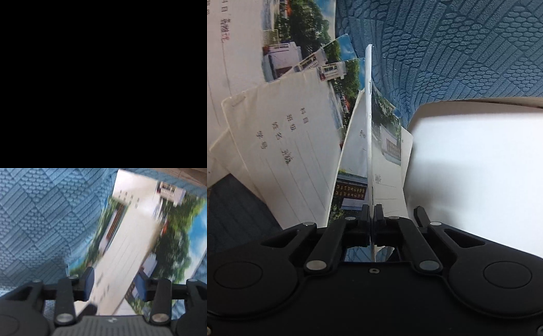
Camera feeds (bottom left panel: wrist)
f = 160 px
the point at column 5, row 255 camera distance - 30 cm
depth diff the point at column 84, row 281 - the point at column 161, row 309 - 3 cm
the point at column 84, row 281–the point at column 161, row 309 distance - 5 cm
